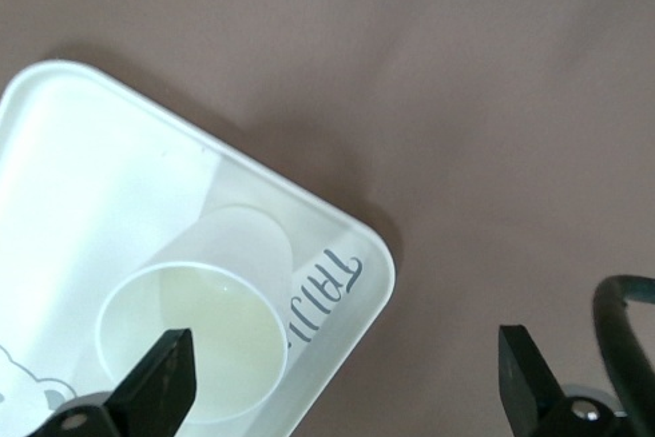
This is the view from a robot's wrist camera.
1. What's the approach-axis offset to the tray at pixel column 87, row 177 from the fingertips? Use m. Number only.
0.114
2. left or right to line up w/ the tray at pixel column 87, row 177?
left
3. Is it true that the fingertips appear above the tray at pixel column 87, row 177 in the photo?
no
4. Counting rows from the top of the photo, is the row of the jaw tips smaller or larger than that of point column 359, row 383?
smaller
